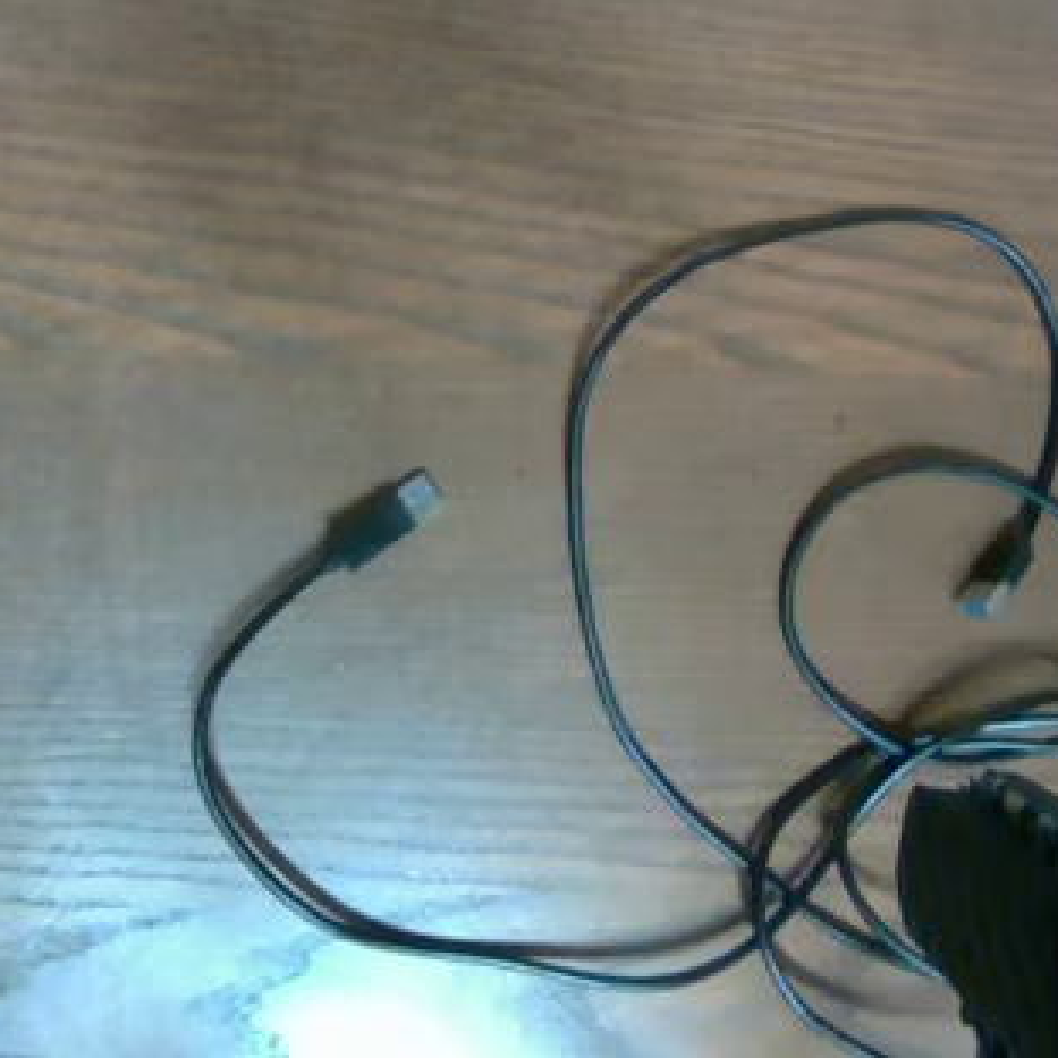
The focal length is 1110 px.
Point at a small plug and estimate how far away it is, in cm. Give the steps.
Pixel: (386, 515)
Edges: (332, 552), (431, 481)
Span in pixels = √((431 - 332)² + (552 - 481)²) = 122 px
True span ≈ 4.1 cm
Distance = focal length · true span / span in pixels = 1110 · 4.1 / 122 = 37.3 cm
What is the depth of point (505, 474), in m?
0.38
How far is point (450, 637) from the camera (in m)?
0.38
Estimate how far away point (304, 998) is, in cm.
36.2
